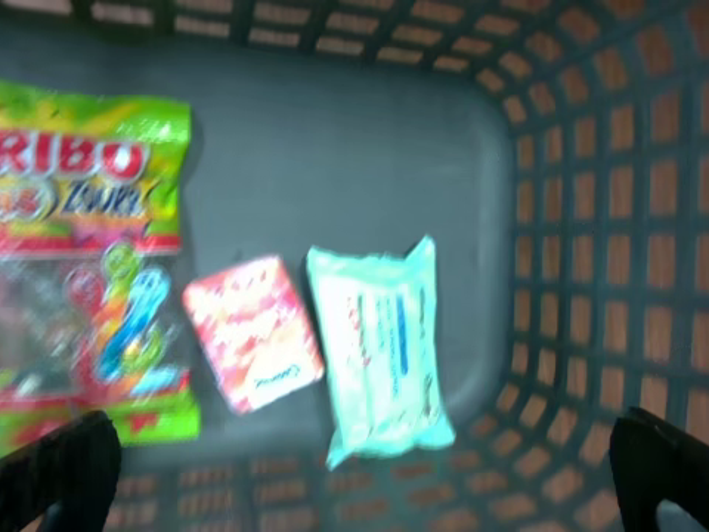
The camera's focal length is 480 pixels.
Suppose a robot drags the red packet near [242, 305] a little to the right. Relative to the image, is that away from the centre or toward the centre? Format: JSON
=> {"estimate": "toward the centre"}
Would a coin placed midway between the teal pack and the red packet near [242, 305] be on the left of the red packet near [242, 305] in the photo? Format: JSON
=> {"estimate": "no"}
